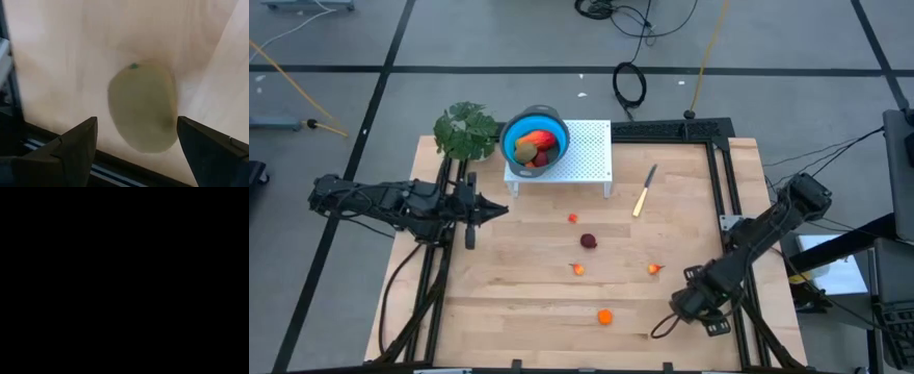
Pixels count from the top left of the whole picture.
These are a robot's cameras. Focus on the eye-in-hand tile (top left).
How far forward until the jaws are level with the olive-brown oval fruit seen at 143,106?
The olive-brown oval fruit seen at 143,106: 11 millimetres.
